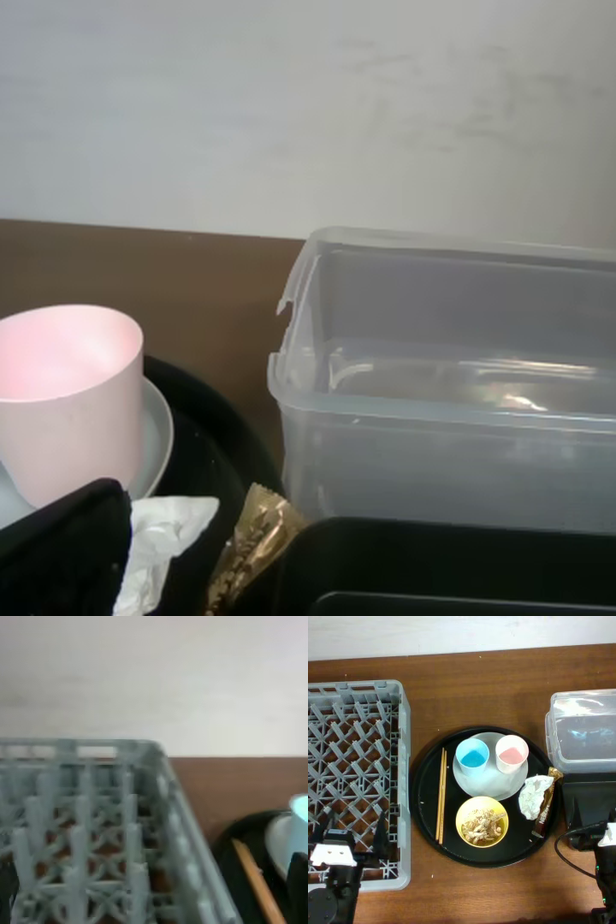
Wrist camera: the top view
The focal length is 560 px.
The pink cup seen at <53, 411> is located 21.4 cm from the end effector's fingertips.
